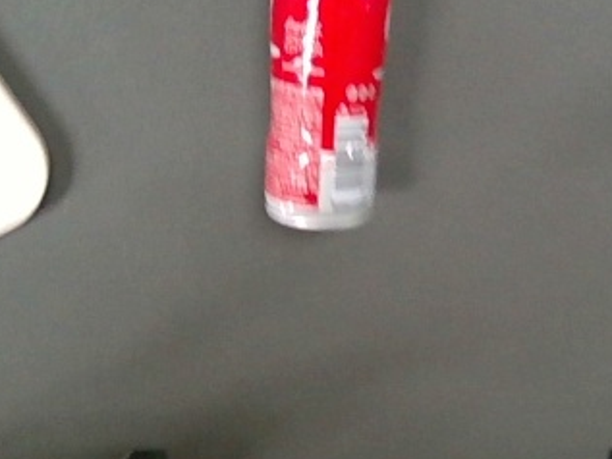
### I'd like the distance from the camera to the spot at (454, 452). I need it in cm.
~43.6 centimetres

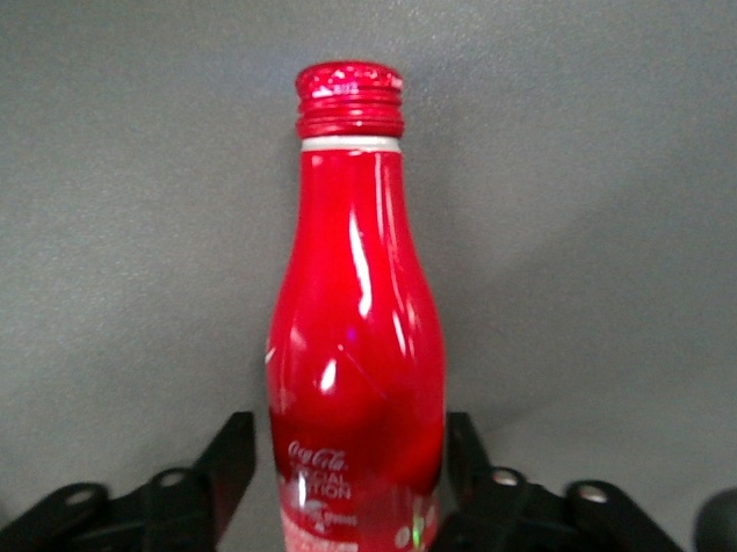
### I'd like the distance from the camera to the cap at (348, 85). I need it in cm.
~11.2 centimetres

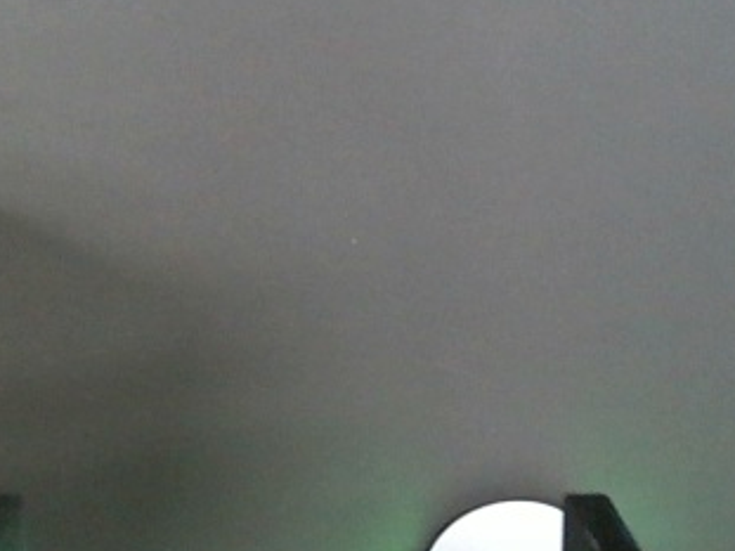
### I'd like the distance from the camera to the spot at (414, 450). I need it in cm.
~70.9 centimetres

